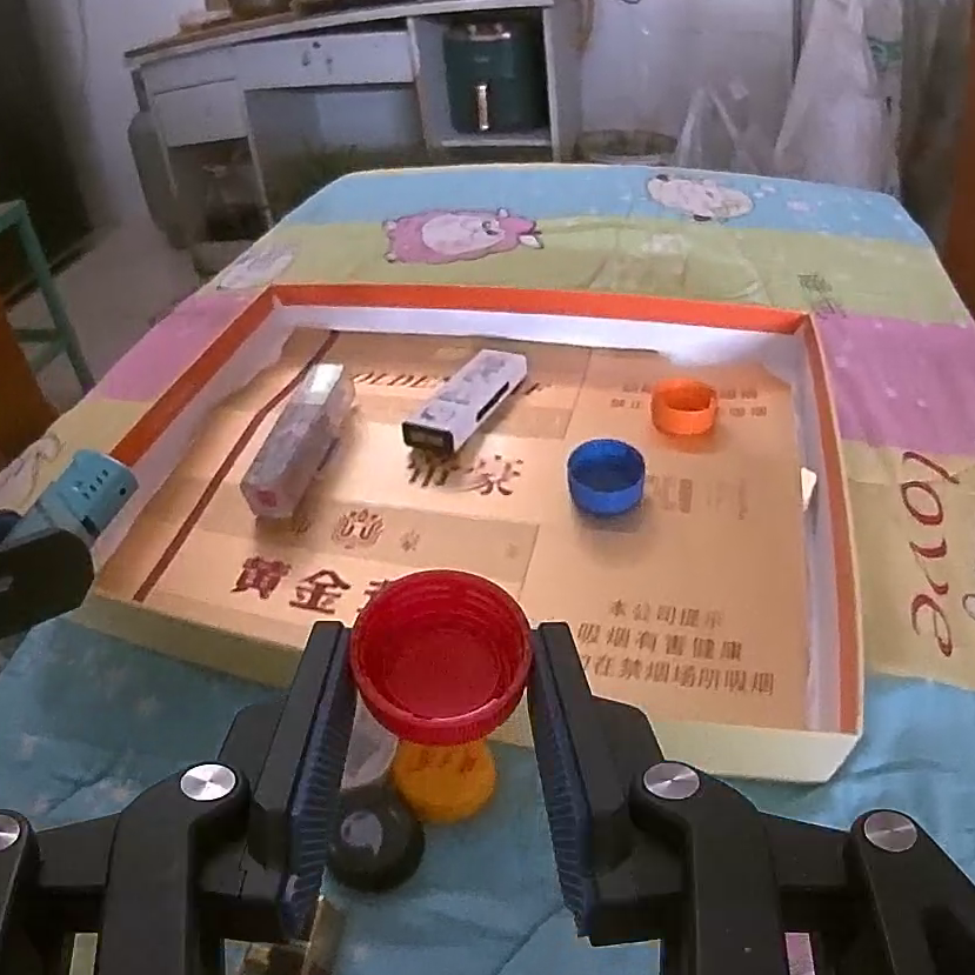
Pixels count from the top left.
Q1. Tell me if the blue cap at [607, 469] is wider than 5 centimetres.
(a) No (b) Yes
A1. (a) No

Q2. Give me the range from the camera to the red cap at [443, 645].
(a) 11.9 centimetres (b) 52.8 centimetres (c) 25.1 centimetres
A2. (a) 11.9 centimetres

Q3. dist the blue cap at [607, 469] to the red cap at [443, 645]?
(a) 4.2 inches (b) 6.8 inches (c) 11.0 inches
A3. (b) 6.8 inches

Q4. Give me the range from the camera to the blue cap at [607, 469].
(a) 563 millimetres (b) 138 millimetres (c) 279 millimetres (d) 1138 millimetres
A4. (c) 279 millimetres

